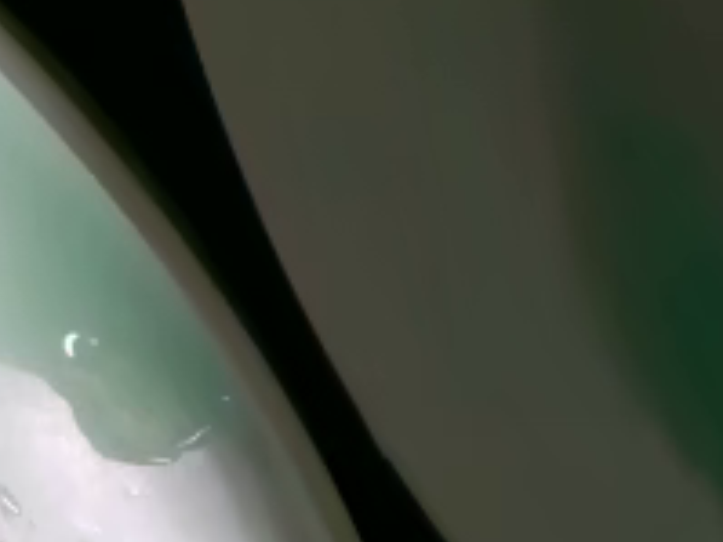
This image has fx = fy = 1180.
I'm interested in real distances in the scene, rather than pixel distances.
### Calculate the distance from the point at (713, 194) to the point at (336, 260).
2.5 centimeters

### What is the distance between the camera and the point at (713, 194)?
7.7 centimeters

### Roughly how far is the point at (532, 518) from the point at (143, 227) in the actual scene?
3.4 centimeters

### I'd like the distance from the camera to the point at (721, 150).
7.6 centimeters

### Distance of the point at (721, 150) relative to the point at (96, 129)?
4.3 centimeters

